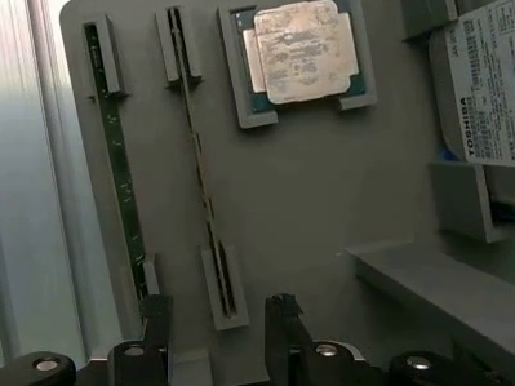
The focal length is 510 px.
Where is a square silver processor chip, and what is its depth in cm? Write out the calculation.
Pixel: (305, 39)
Endpoints: (299, 2), (314, 98)
Apparent size = sqrt((314 - 299)^2 + (98 - 2)^2) = 97 px
Real size ≈ 4.3 cm
Distance from the camera = focal length * real size / apparent size = 510 * 4.3 / 97 = 22.6 cm
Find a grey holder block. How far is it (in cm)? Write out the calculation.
Pixel: (460, 187)
Endpoints: (431, 164), (501, 240)
Apparent size = sqrt((501 - 431)^2 + (240 - 164)^2) = 103 px
Real size ≈ 4.6 cm
Distance from the camera = focal length * real size / apparent size = 510 * 4.6 / 103 = 22.8 cm
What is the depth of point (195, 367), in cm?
23.6
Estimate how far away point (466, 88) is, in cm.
21.2
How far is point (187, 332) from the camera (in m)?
0.241
